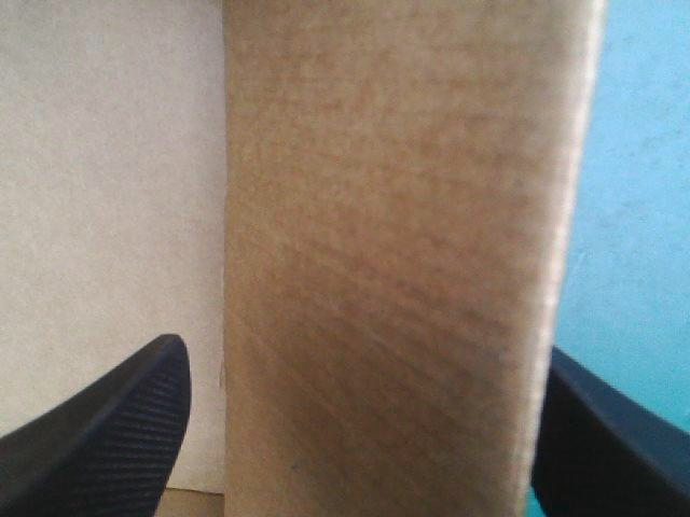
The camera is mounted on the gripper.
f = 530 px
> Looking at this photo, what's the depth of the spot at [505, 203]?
71 millimeters
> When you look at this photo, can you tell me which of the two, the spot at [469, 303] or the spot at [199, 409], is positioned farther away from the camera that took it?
the spot at [199, 409]
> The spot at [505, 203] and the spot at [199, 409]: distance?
161 millimeters
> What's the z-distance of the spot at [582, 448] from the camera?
90 millimeters
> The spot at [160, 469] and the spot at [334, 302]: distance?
48 millimeters
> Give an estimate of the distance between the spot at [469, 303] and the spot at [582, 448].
37 millimeters
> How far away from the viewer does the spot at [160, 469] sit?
106 millimeters
